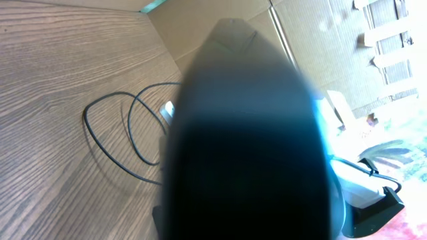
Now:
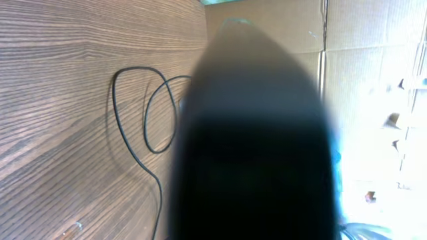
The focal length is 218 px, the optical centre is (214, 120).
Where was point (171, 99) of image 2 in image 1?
[150, 111]
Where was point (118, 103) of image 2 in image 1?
[99, 136]
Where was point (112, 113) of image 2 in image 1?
[97, 147]
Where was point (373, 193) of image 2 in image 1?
[372, 114]
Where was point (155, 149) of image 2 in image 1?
[153, 162]
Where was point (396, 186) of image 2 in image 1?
[390, 99]
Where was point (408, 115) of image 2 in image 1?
[372, 30]
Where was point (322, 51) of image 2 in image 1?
[270, 7]
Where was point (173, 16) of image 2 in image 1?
[119, 36]
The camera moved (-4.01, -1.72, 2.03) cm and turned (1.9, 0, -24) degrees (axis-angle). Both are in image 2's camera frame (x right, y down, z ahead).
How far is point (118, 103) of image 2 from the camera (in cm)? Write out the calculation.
Same point in image 1: (99, 136)
Lens distortion: small
Corrected for the turn = (99, 136) rotated by (-1.9, 0, 24) degrees = (101, 95)
Parallax in x = 101 - 118 = -17 px
Pixels from centre = 101 - 214 = -113 px
Depth = (focal length · move right - pixels from centre · move ahead) / parallax = (218 · (-4.01) - (-113) · 2.03) / (-17) = (-874.18 - (-229.39)) / (-17) = -644.79 / (-17) = 37.9 cm
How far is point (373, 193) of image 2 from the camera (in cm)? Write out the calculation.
Same point in image 1: (372, 114)
Lens distortion: small
Corrected for the turn = (372, 114) rotated by (-1.9, 0, 24) degrees = (360, 186)
Parallax in x = 360 - 373 = -13 px
Pixels from centre = 360 - 214 = 146 px
Depth = (focal length · move right - pixels from centre · move ahead) / parallax = (218 · (-4.01) - 146 · 2.03) / (-13) = (-874.18 - 296.38) / (-13) = -1170.56 / (-13) = 90.0 cm
